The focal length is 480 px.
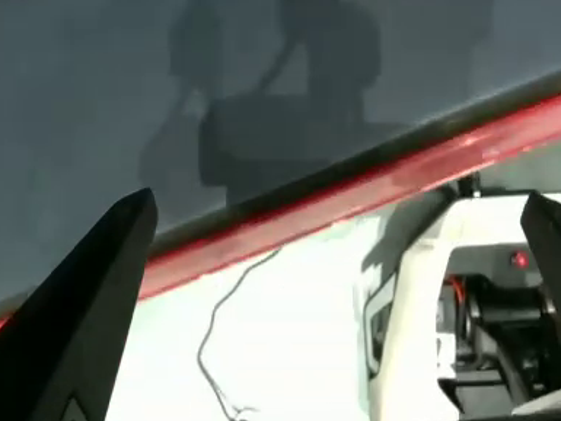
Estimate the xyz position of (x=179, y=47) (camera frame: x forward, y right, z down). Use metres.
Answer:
(0.213, -0.044, -0.071)

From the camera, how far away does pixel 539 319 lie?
0.867 metres

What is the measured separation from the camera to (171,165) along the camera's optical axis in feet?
0.717

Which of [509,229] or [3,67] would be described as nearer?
[3,67]

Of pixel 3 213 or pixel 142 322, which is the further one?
pixel 142 322

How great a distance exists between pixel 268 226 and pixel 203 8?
0.099 m

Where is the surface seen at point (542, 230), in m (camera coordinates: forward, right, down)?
(0.111, 0.063, 0.005)

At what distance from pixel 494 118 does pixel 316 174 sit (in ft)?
0.264

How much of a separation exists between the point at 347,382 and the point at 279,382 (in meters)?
0.178

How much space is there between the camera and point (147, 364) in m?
1.256

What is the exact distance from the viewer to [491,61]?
195 millimetres

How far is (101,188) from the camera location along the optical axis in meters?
0.224

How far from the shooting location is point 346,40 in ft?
0.664

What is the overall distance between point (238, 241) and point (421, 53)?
0.115 metres

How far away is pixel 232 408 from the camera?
1.244 meters

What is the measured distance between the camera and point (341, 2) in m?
0.201

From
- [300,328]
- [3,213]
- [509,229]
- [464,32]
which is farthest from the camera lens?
[300,328]

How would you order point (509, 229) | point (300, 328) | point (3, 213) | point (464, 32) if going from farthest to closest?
point (300, 328) > point (509, 229) > point (3, 213) > point (464, 32)

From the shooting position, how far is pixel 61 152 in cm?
22.6

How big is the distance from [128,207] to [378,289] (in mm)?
1100

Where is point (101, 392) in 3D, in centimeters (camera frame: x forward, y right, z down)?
(9.8, -3.7, 3.7)

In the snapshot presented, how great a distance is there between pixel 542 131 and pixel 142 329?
1197 millimetres
